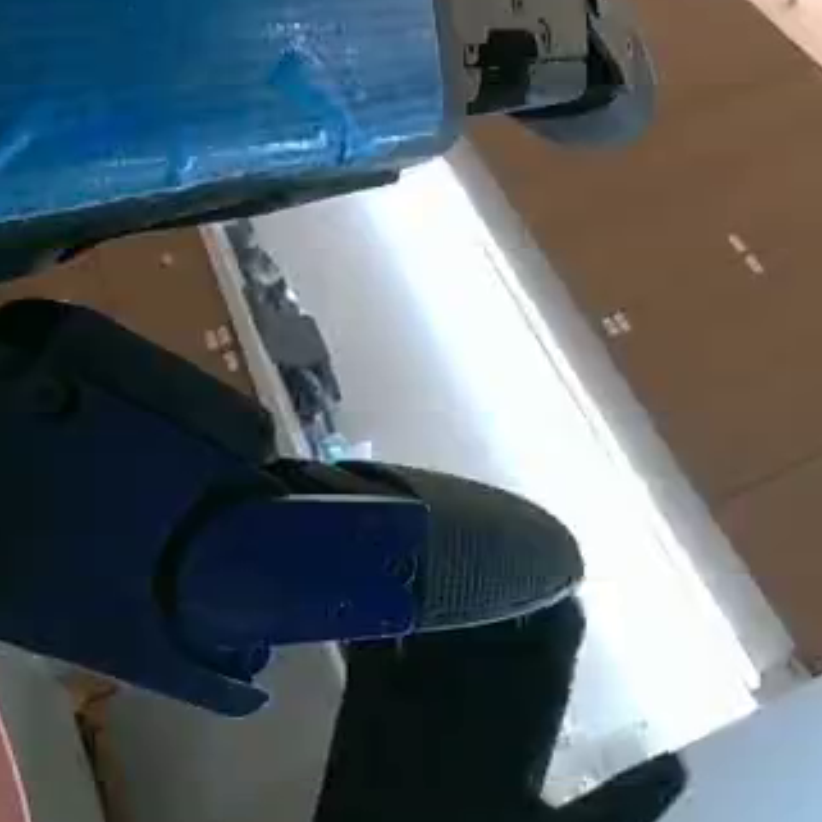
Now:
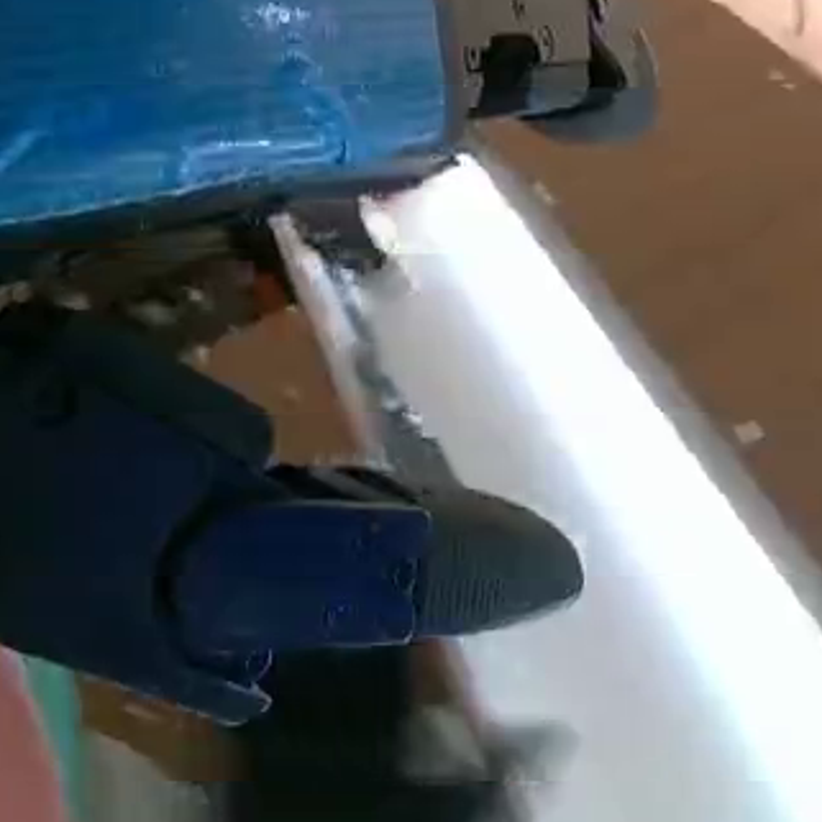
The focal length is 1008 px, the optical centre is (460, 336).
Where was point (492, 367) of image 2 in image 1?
[371, 246]
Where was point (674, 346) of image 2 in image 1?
[553, 235]
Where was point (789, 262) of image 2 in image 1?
[672, 158]
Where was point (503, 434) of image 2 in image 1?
[377, 314]
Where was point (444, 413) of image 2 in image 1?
[319, 290]
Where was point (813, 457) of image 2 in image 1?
[678, 351]
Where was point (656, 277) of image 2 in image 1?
[541, 165]
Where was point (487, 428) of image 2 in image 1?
[362, 308]
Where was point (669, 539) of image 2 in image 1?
[535, 424]
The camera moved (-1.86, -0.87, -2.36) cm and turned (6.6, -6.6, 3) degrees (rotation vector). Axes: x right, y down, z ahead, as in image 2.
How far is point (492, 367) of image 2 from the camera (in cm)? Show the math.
Same point in image 1: (371, 246)
Lens distortion: small
With the camera's turn undone = (371, 246) rotated by (-6.6, 6.6, -3) degrees = (486, 364)
Parallax in x = 486 - 492 = -6 px, too small to triangulate
Depth ≈ 249.7 cm
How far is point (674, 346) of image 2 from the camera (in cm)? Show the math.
Same point in image 1: (553, 235)
Lens distortion: small
With the camera's turn undone = (553, 235) rotated by (-6.6, 6.6, -3) degrees = (669, 343)
Parallax in x = 669 - 674 = -5 px, too small to triangulate
Depth ≈ 223.8 cm
